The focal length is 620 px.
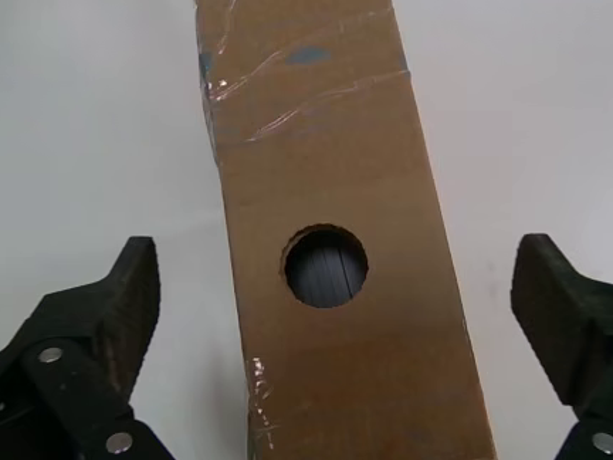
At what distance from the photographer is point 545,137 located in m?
0.42

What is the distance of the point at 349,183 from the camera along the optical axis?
146mm

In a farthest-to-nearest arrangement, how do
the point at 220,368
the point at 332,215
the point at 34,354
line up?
the point at 220,368, the point at 332,215, the point at 34,354

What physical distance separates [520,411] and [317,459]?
0.909 feet

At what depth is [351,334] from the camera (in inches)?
5.40

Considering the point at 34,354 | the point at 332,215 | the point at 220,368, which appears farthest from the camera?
the point at 220,368

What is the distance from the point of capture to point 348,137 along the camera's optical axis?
14.9 centimetres

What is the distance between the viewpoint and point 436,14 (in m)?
0.44

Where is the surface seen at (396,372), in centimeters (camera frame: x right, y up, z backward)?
(2.0, -3.1, -13.5)

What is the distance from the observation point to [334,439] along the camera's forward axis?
132mm

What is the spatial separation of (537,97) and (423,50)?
85 millimetres

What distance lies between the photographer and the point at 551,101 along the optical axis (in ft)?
1.40

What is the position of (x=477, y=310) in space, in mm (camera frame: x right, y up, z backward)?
(106, -50, -386)

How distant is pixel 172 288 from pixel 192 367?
0.05 m

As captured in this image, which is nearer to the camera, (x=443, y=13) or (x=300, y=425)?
(x=300, y=425)

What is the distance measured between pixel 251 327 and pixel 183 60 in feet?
1.08

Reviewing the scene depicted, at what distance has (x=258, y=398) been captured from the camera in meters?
0.13

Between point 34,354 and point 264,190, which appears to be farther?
point 264,190

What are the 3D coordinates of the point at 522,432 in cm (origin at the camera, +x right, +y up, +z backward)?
(12.8, -12.0, -36.7)

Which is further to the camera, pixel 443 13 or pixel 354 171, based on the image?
pixel 443 13

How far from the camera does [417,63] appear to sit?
1.422 feet

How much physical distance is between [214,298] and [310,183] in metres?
0.25
